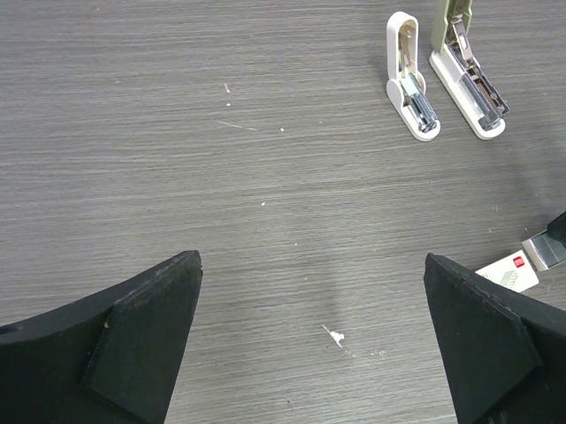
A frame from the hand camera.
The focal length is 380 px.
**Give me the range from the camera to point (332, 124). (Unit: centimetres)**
35.4 cm from the camera.

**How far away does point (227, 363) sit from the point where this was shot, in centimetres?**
The camera is 30.3 cm from point (227, 363).

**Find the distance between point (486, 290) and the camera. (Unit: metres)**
Looks like 0.096 m.

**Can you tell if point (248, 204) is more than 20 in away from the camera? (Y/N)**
N

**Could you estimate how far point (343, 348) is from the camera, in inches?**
12.0 in.

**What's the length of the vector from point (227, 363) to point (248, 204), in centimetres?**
13.0 cm or so.

